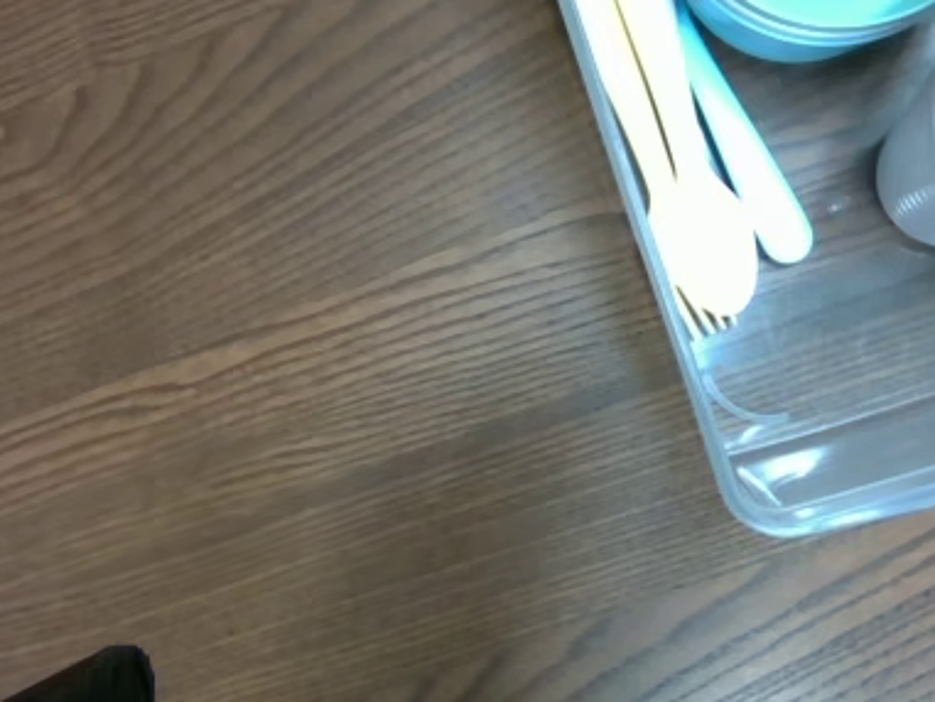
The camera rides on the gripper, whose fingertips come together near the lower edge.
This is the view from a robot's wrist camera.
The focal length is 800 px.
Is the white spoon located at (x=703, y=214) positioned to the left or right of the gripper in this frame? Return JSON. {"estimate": "right"}
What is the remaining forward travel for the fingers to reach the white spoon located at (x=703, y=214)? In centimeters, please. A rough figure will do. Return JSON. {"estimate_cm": 24}
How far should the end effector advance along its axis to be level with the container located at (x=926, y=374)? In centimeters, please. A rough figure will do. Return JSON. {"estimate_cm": 22}
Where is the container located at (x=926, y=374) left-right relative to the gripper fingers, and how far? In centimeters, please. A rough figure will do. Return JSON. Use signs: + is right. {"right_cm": 15}
